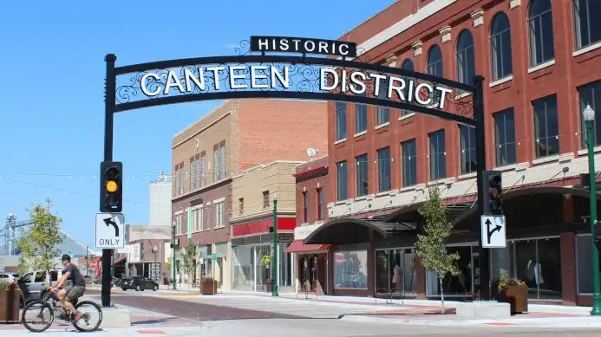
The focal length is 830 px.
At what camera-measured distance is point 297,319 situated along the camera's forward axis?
26625mm

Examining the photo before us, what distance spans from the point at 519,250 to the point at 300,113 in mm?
39125

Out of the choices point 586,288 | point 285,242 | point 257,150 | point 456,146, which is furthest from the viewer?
point 257,150

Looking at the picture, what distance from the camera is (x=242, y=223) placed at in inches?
2618

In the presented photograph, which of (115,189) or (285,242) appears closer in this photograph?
(115,189)

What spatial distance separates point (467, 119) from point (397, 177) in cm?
1731

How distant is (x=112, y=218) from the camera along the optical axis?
21.2m

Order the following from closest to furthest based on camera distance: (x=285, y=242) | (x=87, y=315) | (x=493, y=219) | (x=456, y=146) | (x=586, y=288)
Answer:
1. (x=87, y=315)
2. (x=493, y=219)
3. (x=586, y=288)
4. (x=456, y=146)
5. (x=285, y=242)

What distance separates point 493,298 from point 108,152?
43.8ft

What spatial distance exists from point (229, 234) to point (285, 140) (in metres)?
9.21

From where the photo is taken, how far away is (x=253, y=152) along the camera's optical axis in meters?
69.7

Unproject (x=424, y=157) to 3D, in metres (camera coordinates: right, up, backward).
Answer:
(5.95, 0.54, -39.84)

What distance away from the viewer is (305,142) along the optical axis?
229 ft

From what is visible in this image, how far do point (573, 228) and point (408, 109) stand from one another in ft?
28.9

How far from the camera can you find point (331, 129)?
50.2 meters

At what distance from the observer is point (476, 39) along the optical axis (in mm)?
35969

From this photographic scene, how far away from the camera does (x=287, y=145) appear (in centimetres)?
7019

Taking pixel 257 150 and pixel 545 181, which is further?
pixel 257 150

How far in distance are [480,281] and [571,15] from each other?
38.7ft

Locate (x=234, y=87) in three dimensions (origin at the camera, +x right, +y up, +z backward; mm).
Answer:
(-1874, 2294, -23625)

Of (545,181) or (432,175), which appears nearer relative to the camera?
(545,181)

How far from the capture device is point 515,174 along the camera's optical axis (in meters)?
33.0

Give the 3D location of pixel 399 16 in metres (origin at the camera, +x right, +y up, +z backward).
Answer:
(5.08, 7.80, -42.69)
